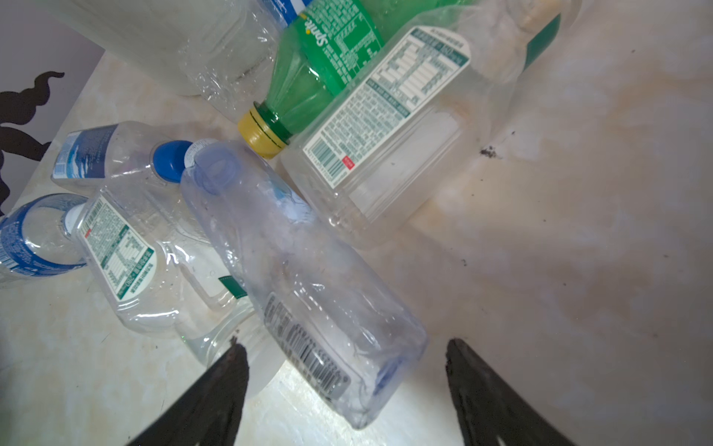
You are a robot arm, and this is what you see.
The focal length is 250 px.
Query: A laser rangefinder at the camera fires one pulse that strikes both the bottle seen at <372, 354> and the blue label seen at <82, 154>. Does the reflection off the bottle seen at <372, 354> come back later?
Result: no
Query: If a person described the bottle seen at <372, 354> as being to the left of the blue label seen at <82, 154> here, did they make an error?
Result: yes
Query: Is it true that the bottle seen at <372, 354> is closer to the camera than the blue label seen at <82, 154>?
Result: yes
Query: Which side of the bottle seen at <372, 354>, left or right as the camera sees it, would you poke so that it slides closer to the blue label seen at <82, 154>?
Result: right
